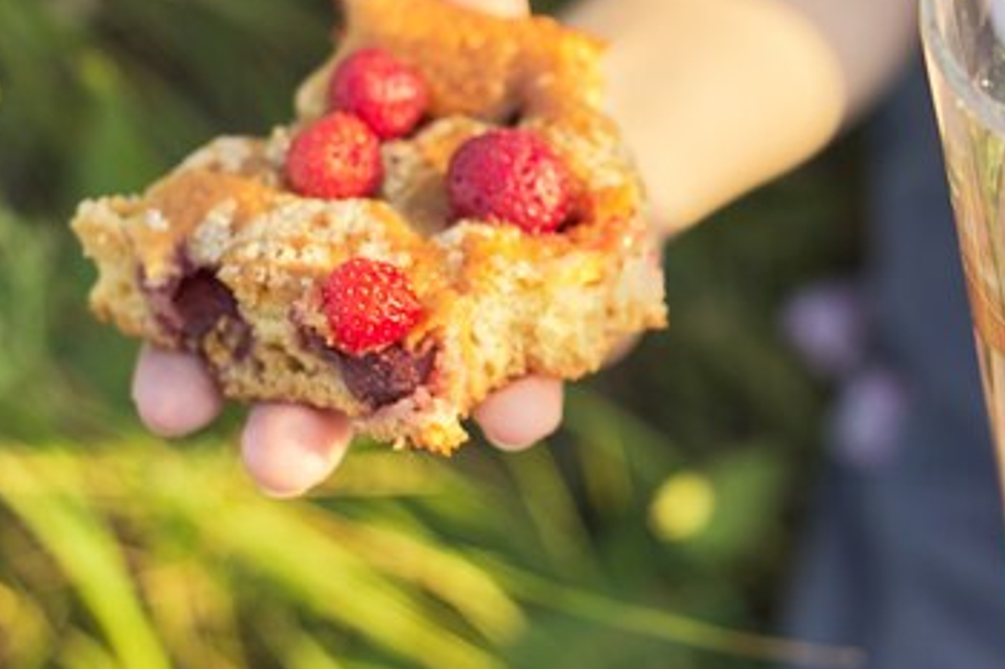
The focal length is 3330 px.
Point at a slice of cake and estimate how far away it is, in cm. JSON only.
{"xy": [394, 225], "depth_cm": 52.9}
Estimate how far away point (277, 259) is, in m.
0.52
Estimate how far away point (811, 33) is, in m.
0.67
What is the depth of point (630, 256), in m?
0.53
